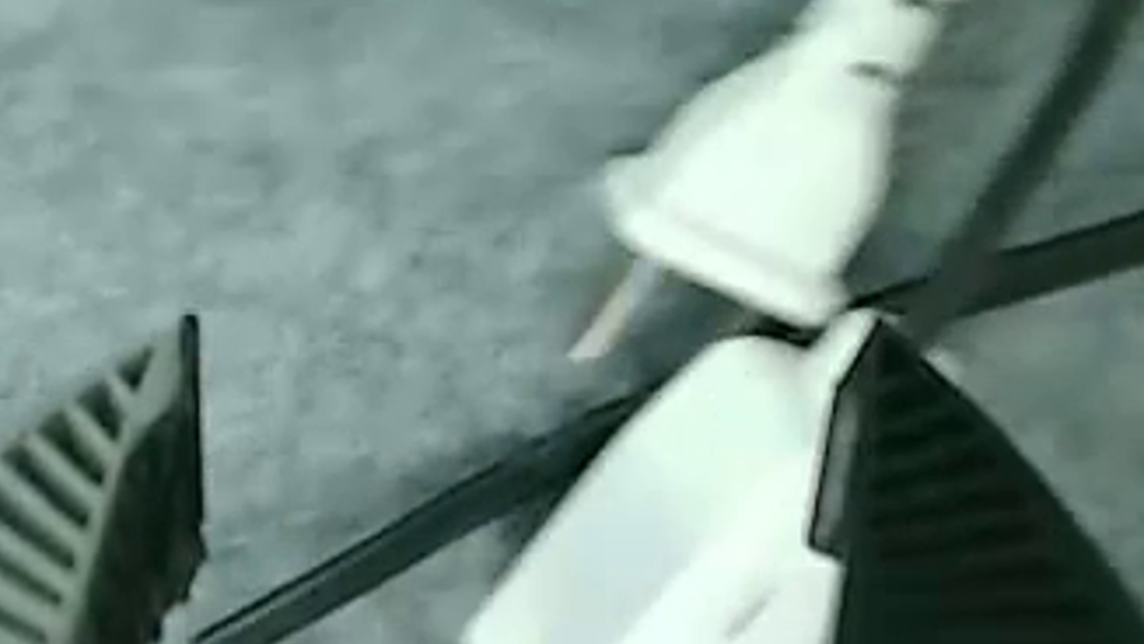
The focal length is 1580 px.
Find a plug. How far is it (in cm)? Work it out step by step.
Position in the image: (757, 190)
Edge pixels: (684, 106), (883, 185)
Size in the image = √((883 − 684)² + (185 − 106)²) = 214 px
Physical size ≈ 2.1 cm
Distance = focal length × physical size ÷ size in the image = 1580 × 2.1 ÷ 214 = 15.5 cm
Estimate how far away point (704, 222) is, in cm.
15.6
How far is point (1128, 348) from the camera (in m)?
0.174
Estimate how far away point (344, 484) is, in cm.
17.6
